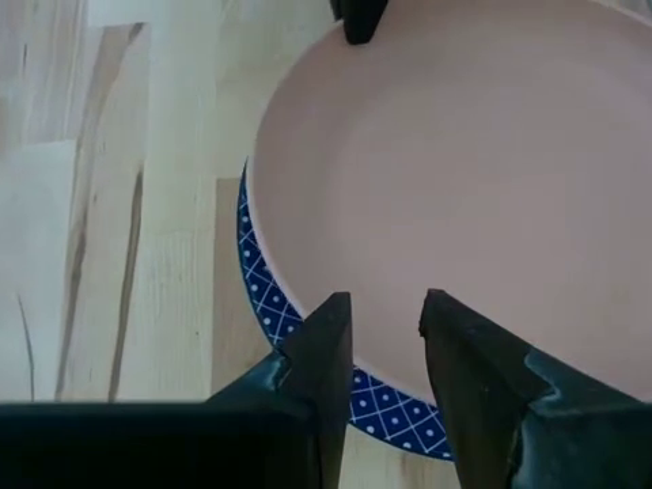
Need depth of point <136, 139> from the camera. 26.2cm
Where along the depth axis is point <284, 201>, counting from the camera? 20.1cm
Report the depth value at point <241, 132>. 25.2cm
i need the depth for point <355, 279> 20.2cm
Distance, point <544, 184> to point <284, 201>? 12.6cm
